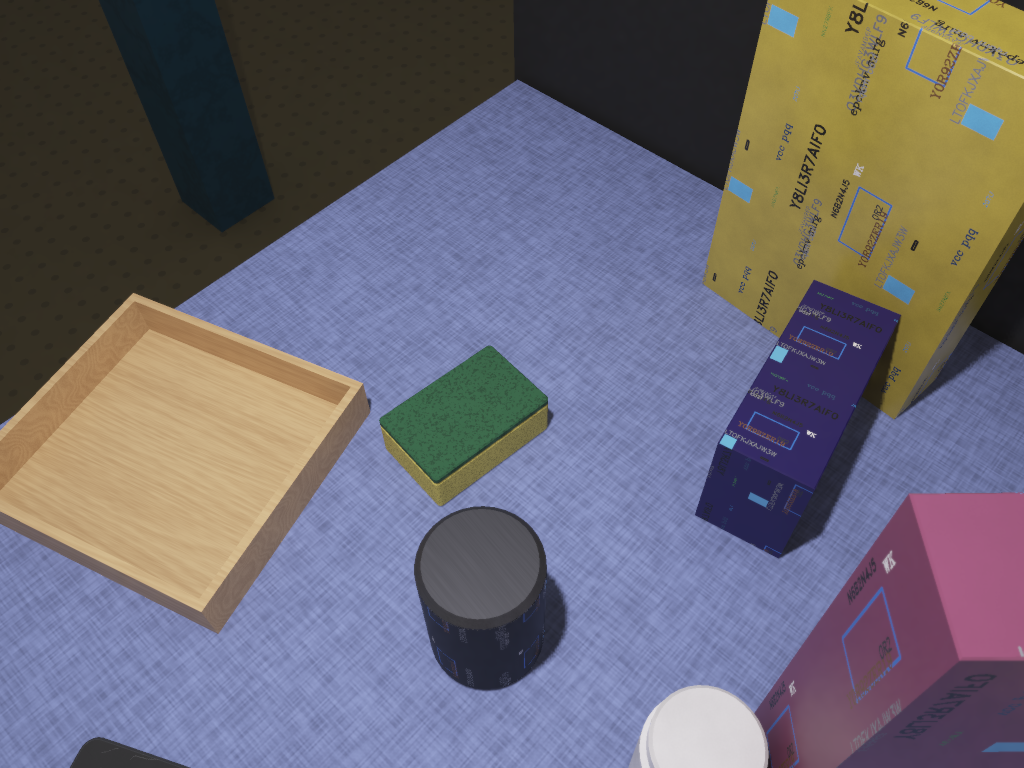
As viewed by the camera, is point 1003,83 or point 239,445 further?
point 239,445

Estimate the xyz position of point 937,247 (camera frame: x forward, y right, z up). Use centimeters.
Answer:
(55.7, 26.8, 8.6)

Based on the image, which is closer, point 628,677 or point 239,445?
point 628,677

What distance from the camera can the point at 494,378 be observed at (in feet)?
2.145

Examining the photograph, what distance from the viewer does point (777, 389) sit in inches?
22.57

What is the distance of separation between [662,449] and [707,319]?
13.6 centimetres

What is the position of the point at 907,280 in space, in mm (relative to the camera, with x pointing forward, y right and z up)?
(590, 263, 69)

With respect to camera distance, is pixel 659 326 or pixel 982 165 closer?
pixel 982 165

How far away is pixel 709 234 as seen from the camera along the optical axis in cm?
79.4

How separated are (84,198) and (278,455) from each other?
1721 mm

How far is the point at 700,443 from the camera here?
2.178 feet

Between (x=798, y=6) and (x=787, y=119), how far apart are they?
0.076 metres

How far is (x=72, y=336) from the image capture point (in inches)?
72.23

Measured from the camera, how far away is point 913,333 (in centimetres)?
61.1

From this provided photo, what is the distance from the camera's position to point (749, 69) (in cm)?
73.4

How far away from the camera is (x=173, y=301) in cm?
188.8

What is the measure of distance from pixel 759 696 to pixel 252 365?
44.1cm
